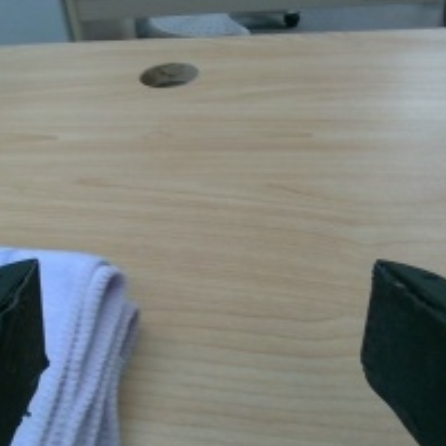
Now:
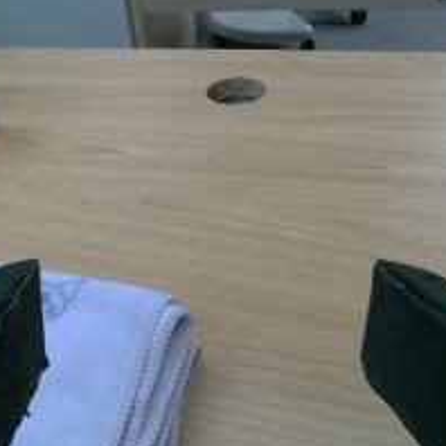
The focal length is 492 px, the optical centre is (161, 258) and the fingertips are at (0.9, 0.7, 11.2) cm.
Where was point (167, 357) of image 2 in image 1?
[101, 317]
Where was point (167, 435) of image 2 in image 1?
[105, 395]
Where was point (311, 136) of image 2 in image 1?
[244, 111]
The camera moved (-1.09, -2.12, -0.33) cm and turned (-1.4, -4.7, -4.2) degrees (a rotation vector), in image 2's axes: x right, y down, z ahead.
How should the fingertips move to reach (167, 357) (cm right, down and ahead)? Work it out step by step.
Match in image 1: (101, 317)
Lens distortion: small
With the camera's turn undone = (101, 317) rotated by (1.4, 4.7, 4.2) degrees = (138, 301)
Shift in y = 301 - 357 = -56 px
Pixels from centre = 301 - 258 = 43 px
Depth = (focal length * move down - pixels from centre * move ahead) / shift = (492 * (-2.12) - 43 * (-0.33)) / (-56) = (-1043.04 - (-14.19)) / (-56) = -1028.85 / (-56) = 18.4 cm
Right of the camera = (x - centre x) * depth / focal length = (167 - 161) * 18.4 / 492 = 0.2 cm
Down from the camera = (y - centre y) * depth / focal length = (357 - 258) * 18.4 / 492 = 3.7 cm
Offset = (right, down, depth) - fingertips = (0.2, 3.7, 18.4) - (0.9, 0.7, 11.2) = (-0.7, 3.0, 7.2) cm
Between the fingers? no
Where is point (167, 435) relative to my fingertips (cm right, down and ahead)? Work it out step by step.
Match in image 1: (105, 395)
Lens distortion: small
With the camera's turn undone = (105, 395) rotated by (1.4, 4.7, 4.2) degrees = (136, 378)
Shift in y = 378 - 435 = -57 px
Pixels from centre = 378 - 258 = 120 px
Depth = (focal length * move down - pixels from centre * move ahead) / shift = (492 * (-2.12) - 120 * (-0.33)) / (-57) = (-1043.04 - (-39.6)) / (-57) = -1003.44 / (-57) = 17.6 cm
Right of the camera = (x - centre x) * depth / focal length = (167 - 161) * 17.6 / 492 = 0.2 cm
Down from the camera = (y - centre y) * depth / focal length = (435 - 258) * 17.6 / 492 = 6.3 cm
Offset = (right, down, depth) - fingertips = (0.2, 6.3, 17.6) - (0.9, 0.7, 11.2) = (-0.7, 5.6, 6.4) cm
Between the fingers? no
